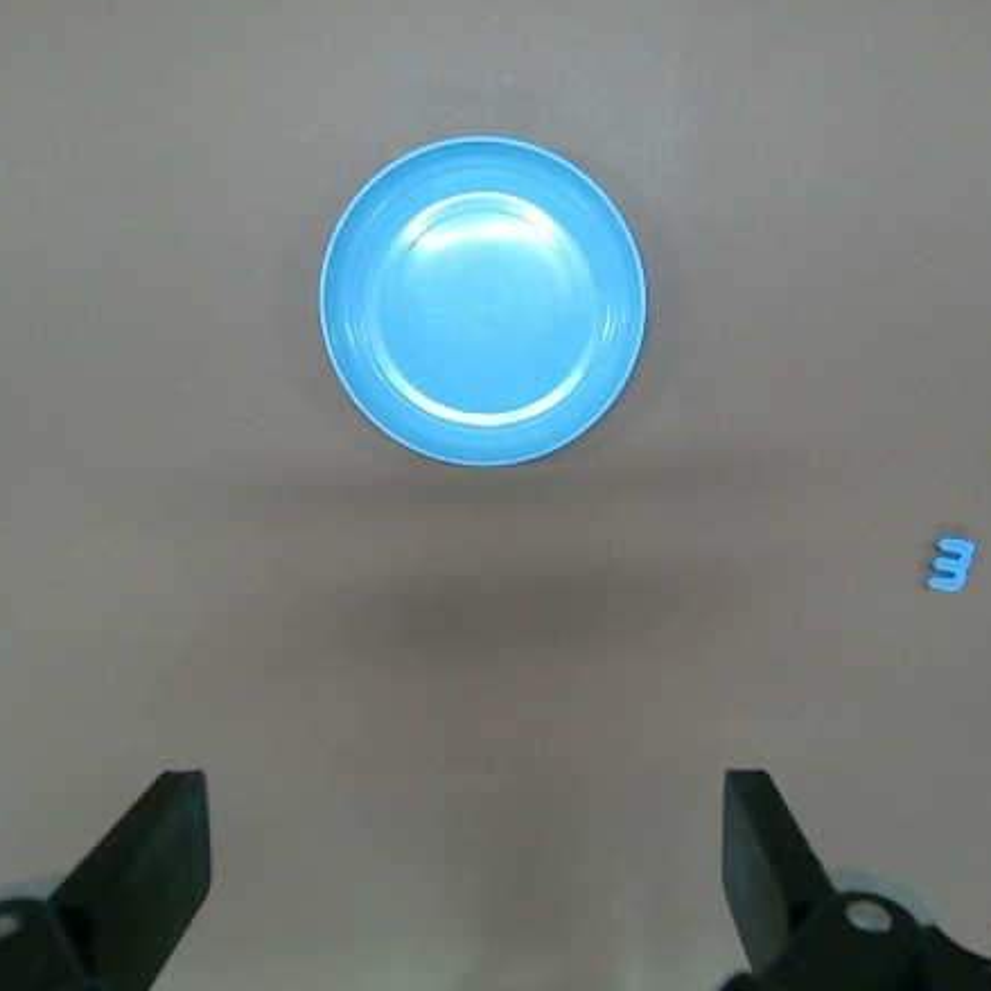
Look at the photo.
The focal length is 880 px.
[INFO] width of the blue plate: 19.6 centimetres
[INFO] camera depth of the blue plate: 54.6 centimetres
